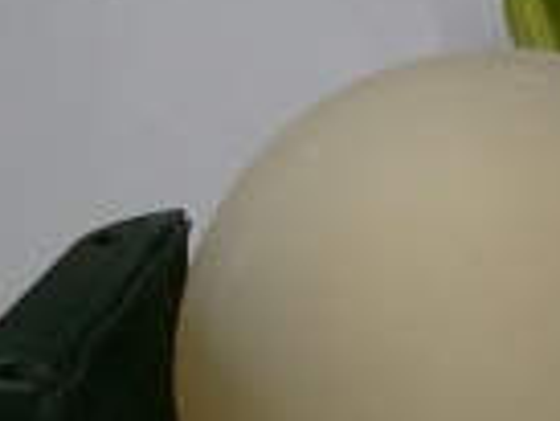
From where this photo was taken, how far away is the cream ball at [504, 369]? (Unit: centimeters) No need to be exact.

8

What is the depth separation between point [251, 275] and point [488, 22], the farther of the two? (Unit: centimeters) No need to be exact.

14

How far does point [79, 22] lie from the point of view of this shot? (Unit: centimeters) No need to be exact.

24

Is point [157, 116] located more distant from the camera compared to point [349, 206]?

Yes.

